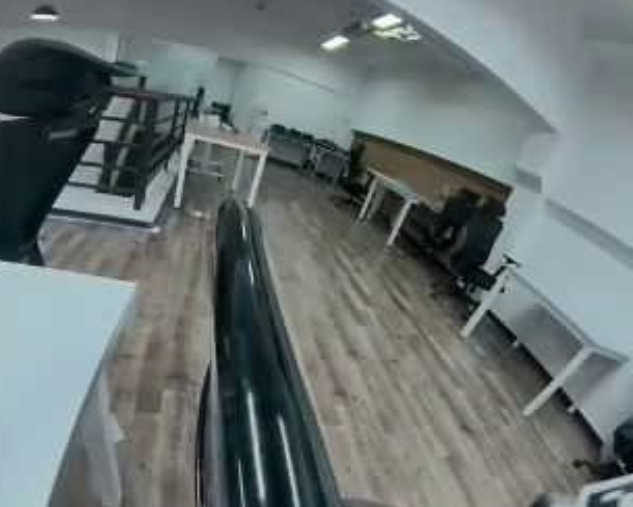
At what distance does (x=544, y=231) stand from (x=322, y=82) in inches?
198.03

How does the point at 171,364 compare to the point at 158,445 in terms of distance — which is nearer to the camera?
the point at 158,445

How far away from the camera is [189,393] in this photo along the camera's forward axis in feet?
3.628

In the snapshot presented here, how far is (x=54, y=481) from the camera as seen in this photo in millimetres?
149

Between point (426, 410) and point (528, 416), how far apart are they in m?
1.038

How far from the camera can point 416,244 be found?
470.2 centimetres

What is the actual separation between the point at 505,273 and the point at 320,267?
62.25 inches

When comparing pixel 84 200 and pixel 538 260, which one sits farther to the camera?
pixel 538 260

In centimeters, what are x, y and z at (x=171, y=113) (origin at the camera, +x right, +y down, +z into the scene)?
(-174.0, -183.6, 372.4)

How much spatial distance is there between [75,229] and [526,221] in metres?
4.235

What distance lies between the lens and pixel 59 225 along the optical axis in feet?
6.419

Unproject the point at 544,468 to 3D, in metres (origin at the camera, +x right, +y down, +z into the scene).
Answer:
(1.487, 1.211, 1.415)

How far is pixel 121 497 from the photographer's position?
60.3 cm

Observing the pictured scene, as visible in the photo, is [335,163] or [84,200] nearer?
[84,200]

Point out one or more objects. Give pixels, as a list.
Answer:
- folding chair (3, 185)

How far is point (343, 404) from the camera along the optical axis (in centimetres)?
137.9

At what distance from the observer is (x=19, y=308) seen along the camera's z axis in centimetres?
28.5

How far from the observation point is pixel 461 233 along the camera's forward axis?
12.696ft
